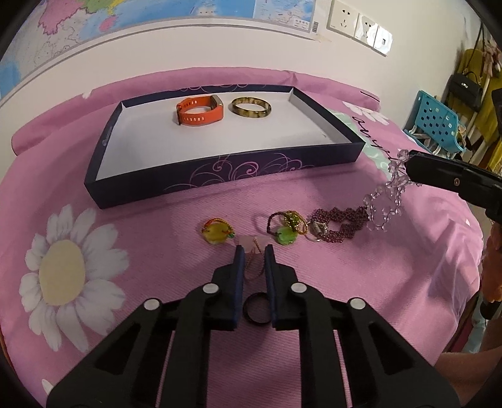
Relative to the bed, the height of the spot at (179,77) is 2.8 centimetres.
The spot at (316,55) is 9.3 centimetres above the bed.
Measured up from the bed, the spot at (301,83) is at 1.9 centimetres.
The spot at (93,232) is 0.0 centimetres above the bed.
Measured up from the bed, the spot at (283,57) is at 7.0 centimetres.
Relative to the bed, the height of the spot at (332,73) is 5.7 centimetres.
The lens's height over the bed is 12.3 centimetres.
